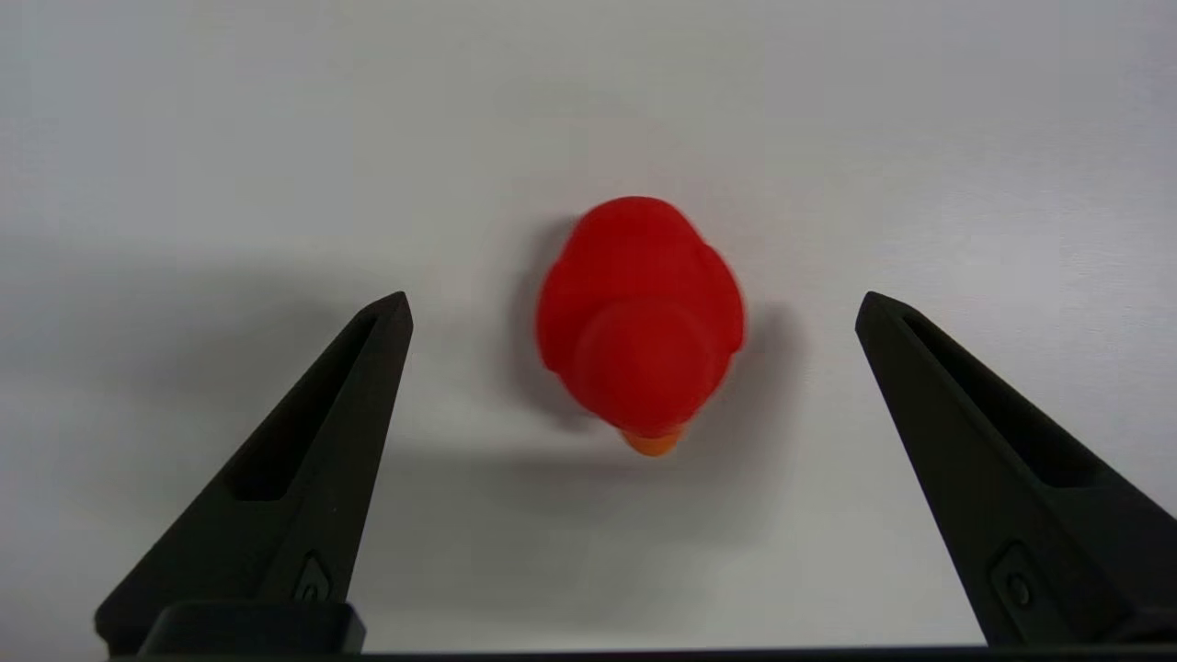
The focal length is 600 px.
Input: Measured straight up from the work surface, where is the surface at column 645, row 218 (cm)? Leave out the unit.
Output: 2.5
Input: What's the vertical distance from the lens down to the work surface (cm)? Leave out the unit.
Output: 15.1
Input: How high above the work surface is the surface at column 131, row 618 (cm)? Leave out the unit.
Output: 9.6
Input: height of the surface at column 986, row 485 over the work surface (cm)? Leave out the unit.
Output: 6.5
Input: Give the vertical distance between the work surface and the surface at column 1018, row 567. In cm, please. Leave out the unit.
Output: 7.2
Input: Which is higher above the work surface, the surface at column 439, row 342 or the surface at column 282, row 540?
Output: surface at column 282, row 540
